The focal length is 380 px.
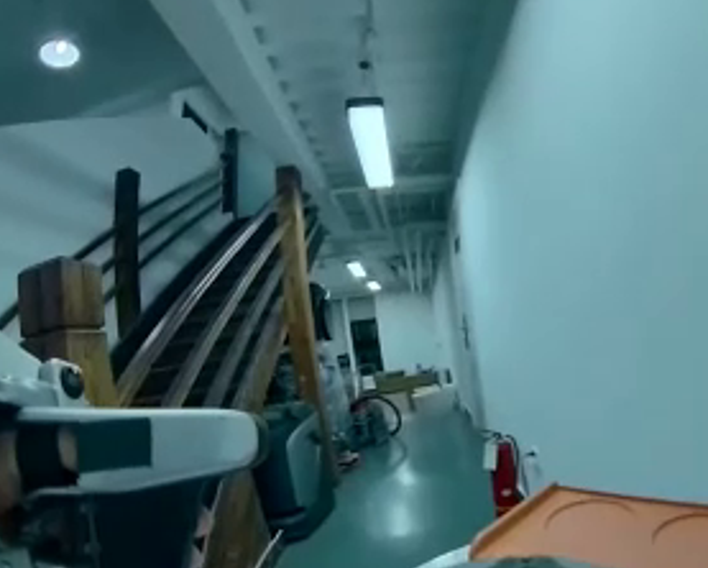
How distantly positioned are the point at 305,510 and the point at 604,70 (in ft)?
7.755

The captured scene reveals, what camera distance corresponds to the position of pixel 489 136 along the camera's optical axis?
6.083 feet

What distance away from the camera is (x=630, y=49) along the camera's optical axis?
56.9 cm

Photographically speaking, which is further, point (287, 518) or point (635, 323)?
point (287, 518)

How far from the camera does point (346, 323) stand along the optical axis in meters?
4.465

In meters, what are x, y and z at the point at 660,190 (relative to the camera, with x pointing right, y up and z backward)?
(0.484, 0.186, -0.508)

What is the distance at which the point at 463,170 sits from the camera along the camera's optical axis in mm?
2726

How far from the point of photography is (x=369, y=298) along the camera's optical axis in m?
4.522

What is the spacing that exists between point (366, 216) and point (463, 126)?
74.28 inches

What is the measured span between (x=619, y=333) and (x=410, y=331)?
3.779 meters

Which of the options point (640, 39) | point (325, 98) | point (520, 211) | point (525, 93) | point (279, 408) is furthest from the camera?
point (325, 98)

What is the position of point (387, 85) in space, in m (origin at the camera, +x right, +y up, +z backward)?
(0.140, 1.287, -2.541)

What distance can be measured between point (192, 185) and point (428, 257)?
268.5 cm

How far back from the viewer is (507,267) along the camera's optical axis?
163.5cm

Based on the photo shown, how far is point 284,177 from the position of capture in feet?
10.217

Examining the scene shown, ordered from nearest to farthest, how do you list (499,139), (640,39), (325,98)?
(640,39)
(499,139)
(325,98)

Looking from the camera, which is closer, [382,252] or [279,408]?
[279,408]

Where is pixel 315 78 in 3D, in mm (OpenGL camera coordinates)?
(-300, 1258, -2476)

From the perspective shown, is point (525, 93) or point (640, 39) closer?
point (640, 39)

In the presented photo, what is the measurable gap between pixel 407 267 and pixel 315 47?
268.5cm

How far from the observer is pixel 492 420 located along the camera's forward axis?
7.817ft

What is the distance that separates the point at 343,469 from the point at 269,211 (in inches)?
79.62

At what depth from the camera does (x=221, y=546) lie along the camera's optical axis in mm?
1425
